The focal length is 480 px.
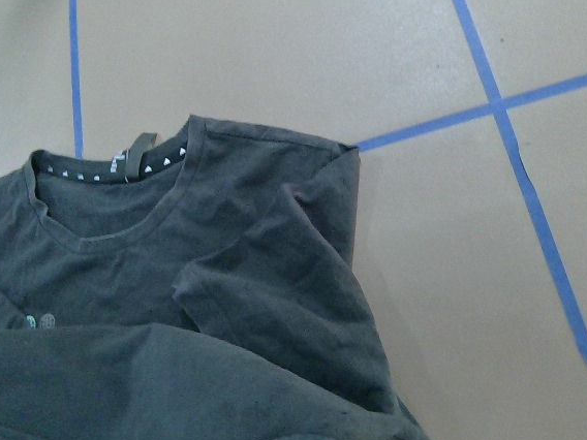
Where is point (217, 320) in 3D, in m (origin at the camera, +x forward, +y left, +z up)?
(0.390, 0.062, -0.082)

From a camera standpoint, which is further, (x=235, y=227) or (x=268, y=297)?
(x=235, y=227)

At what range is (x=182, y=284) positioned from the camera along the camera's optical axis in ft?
1.341

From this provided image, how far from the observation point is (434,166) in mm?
389

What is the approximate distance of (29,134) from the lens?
52.3 cm

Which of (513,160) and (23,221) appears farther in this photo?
(23,221)

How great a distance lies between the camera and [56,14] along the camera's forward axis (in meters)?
0.563

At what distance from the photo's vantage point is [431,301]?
362 mm

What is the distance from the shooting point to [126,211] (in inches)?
17.75

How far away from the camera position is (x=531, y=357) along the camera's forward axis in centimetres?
33.3

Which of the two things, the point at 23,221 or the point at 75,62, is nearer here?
the point at 23,221

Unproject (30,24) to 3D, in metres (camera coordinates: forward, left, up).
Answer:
(0.571, 0.318, 0.237)

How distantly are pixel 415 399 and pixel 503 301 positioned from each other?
0.095 metres

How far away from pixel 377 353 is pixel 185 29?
378mm

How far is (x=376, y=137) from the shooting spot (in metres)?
0.410

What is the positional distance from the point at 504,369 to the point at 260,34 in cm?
36.6

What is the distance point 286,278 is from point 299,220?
0.050 meters

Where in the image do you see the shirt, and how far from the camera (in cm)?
(213,283), 39.7 cm
